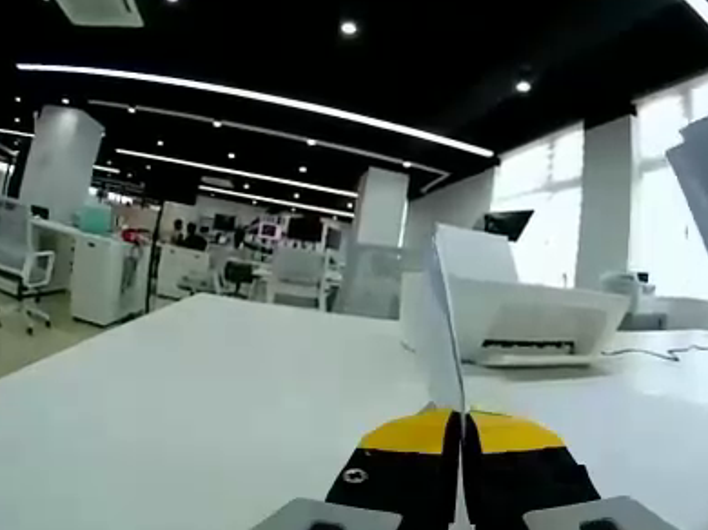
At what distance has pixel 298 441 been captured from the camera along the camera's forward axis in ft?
0.88

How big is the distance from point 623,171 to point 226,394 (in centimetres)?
340.5

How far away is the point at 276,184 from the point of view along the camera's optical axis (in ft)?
20.02

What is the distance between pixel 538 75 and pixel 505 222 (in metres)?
1.49

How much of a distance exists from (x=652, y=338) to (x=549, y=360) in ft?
2.93

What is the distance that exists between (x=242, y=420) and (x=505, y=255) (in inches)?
32.75

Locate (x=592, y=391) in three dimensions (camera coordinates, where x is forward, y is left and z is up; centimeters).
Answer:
(44.4, -32.4, -18.9)

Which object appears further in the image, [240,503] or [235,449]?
[235,449]

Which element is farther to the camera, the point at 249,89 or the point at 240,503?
the point at 249,89

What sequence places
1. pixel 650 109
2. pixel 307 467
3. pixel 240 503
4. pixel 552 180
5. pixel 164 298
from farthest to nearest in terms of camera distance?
1. pixel 164 298
2. pixel 552 180
3. pixel 650 109
4. pixel 307 467
5. pixel 240 503

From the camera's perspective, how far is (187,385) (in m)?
0.34

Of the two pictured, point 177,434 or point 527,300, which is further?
point 527,300

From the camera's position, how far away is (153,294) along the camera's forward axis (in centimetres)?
483.1

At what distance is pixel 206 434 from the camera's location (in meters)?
0.25

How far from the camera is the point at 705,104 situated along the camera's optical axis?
68.65 inches

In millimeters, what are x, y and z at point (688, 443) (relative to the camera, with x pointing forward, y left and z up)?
(221, -289, -180)

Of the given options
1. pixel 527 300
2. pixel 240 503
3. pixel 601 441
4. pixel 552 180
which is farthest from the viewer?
pixel 552 180

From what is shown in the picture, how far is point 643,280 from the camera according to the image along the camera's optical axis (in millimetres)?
2064

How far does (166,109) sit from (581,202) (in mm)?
5600

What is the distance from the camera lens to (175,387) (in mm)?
322

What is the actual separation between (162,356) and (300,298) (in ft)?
8.92

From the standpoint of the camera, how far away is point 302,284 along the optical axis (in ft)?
10.54

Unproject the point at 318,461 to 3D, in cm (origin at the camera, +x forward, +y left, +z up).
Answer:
(24.1, 3.2, -13.5)
